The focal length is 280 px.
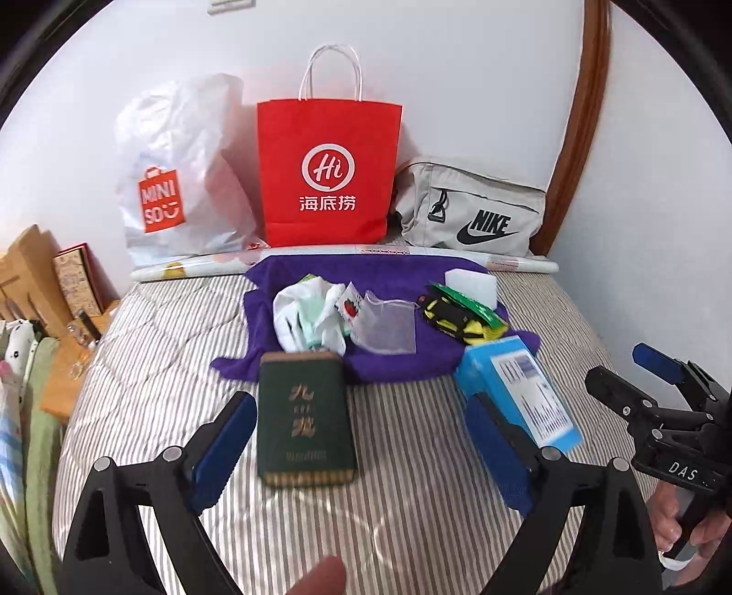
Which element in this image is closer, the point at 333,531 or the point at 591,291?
the point at 333,531

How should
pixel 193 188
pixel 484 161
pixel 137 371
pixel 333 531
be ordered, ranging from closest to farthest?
pixel 333 531, pixel 137 371, pixel 193 188, pixel 484 161

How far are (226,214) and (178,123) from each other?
178 mm

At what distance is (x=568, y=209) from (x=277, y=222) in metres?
0.735

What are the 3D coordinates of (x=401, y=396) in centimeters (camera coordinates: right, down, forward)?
(4.5, 9.0, 31.0)

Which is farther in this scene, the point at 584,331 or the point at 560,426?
the point at 584,331

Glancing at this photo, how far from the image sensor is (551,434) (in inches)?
8.48

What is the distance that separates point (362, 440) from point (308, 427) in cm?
8.2

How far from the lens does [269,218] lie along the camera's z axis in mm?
459

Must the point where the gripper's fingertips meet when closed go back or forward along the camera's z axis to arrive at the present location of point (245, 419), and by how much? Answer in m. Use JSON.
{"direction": "back", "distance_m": 0.034}

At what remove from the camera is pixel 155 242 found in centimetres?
36.6

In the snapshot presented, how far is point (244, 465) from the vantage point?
23.2 centimetres

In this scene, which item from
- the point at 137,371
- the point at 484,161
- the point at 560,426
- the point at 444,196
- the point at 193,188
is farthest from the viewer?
the point at 484,161

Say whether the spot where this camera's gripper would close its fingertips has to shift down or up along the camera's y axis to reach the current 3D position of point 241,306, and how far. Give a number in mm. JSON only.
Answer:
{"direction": "up", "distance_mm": 51}

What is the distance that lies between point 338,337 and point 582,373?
39.6cm

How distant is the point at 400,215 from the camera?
0.507 metres

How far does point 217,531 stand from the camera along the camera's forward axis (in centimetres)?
17.7

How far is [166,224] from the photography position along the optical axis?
0.346m

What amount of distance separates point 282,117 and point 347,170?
139 millimetres

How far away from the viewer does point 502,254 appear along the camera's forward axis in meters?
0.518

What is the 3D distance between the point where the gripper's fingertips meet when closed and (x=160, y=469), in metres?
0.094

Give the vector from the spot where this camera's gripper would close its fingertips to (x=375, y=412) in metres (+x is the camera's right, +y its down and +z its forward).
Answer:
(0.015, 0.067, 0.163)

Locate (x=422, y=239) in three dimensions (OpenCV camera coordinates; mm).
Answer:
(113, -147, 507)

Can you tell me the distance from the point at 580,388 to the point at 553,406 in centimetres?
16.2

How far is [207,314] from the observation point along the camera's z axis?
0.367 meters

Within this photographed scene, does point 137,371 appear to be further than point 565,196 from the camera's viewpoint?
No

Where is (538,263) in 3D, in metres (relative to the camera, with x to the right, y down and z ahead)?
(0.391, -0.120, 0.528)
